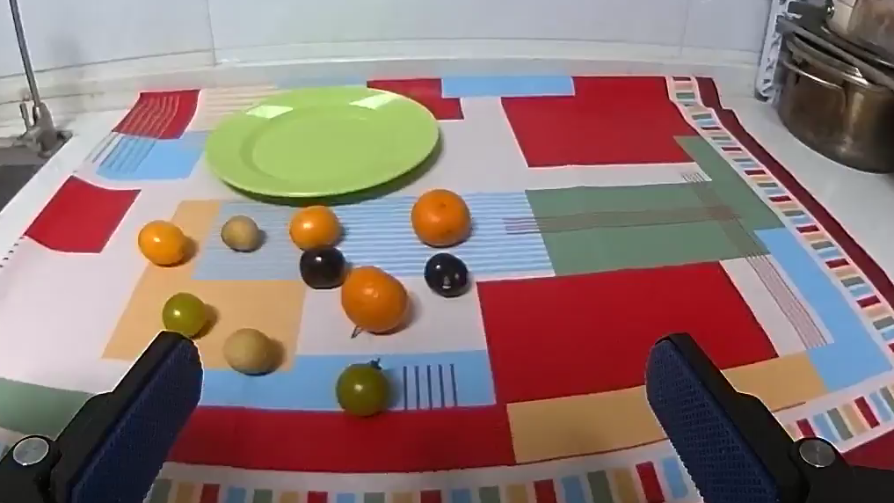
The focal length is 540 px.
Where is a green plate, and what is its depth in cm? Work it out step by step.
Location: (306, 142)
Edges: (206, 146), (437, 139)
Size in pixels = sqrt((437 - 206)**2 + (146 - 139)**2) = 231 px
Actual size ~ 21.9 cm
Distance = focal length * actual size / size in pixels = 540 * 21.9 / 231 = 51.2 cm
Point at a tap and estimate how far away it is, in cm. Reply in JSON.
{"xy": [42, 134], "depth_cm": 53.8}
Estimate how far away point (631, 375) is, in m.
0.279
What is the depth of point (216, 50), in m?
0.612
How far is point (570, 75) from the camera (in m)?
0.625
